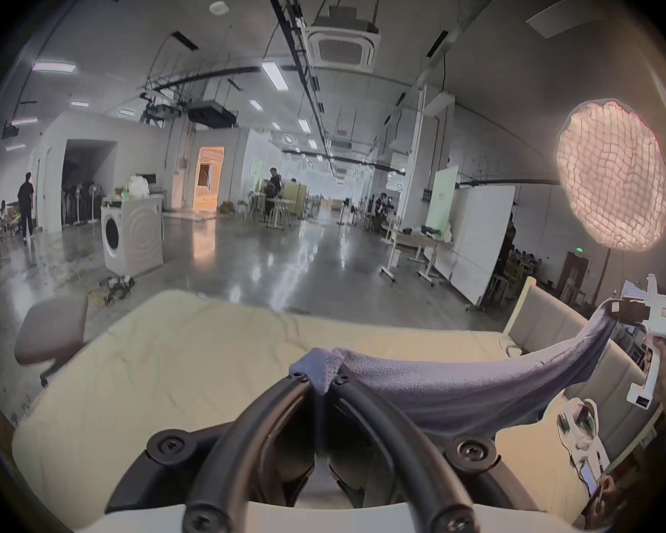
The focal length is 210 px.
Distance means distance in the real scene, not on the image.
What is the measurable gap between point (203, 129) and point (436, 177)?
730.7cm

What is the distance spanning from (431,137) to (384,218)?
2938 mm

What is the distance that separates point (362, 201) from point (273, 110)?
167.87 inches

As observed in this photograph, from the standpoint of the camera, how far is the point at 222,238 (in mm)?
3659

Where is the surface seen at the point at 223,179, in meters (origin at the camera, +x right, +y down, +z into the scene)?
(-3.508, -2.815, 5.887)

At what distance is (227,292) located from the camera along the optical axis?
1877 millimetres

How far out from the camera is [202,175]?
593.6cm

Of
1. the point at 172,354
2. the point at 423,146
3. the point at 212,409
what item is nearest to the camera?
the point at 212,409

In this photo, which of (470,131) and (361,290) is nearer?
(361,290)

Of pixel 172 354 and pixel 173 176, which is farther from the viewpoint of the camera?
pixel 173 176

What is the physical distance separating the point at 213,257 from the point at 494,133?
347.04 inches

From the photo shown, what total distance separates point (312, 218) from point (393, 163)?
3.24m

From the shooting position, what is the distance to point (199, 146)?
5451 mm

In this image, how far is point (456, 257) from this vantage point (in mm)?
3344

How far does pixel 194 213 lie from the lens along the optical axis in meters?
5.40

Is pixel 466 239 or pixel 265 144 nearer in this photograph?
pixel 466 239

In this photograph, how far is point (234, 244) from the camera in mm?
3436

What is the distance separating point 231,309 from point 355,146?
7.18m

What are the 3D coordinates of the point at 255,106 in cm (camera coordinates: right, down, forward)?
(-244.8, -516.1, 522.9)

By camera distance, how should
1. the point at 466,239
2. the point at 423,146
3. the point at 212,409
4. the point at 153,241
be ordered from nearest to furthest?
1. the point at 212,409
2. the point at 153,241
3. the point at 466,239
4. the point at 423,146

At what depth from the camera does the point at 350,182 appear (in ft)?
21.48

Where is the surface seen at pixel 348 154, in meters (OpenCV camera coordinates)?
(0.518, -3.816, 6.571)

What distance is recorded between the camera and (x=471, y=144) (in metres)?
5.25
